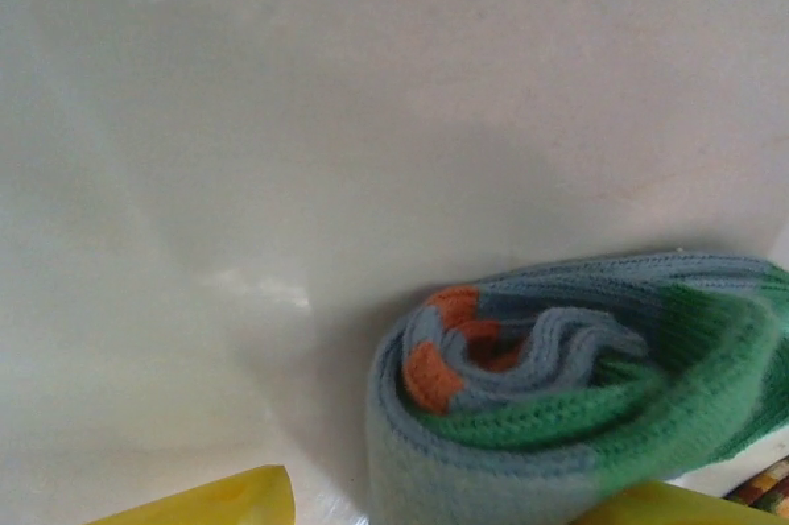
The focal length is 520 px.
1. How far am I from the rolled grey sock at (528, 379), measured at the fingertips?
~1.1in
